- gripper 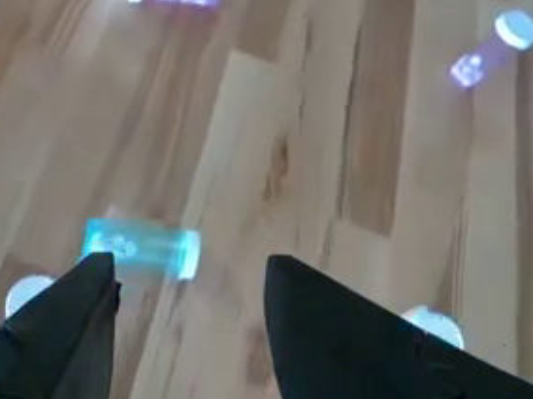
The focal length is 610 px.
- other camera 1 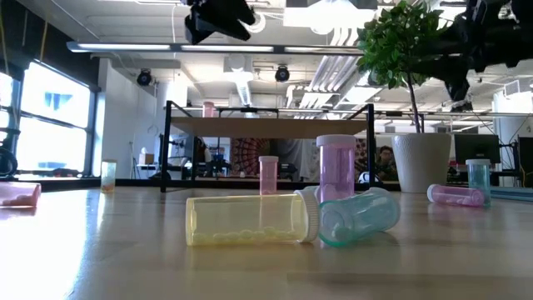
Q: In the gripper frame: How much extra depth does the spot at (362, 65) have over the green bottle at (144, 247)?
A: 12.7 cm
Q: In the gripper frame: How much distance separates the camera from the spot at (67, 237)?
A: 33.2 cm
